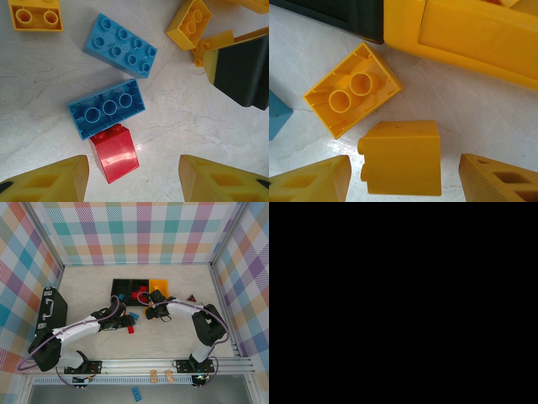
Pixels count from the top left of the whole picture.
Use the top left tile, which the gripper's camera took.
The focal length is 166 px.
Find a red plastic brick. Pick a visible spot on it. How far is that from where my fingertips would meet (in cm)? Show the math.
Where the fingertips would meet: at (133, 164), depth ≈ 9.3 cm
Red plastic brick: at (113, 153), depth ≈ 13.8 cm
Forward = object depth - fingertip depth = 13.8 - 9.3 = 4.5 cm
Right of the fingertips ≈ -1.6 cm
Down from the fingertips ≈ 0.9 cm
Total distance = √(forward² + right² + down²) = √(4.5² + (-1.6)² + 0.9²) = 4.9 cm
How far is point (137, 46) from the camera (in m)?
0.152
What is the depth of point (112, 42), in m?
0.141
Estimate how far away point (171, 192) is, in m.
0.217
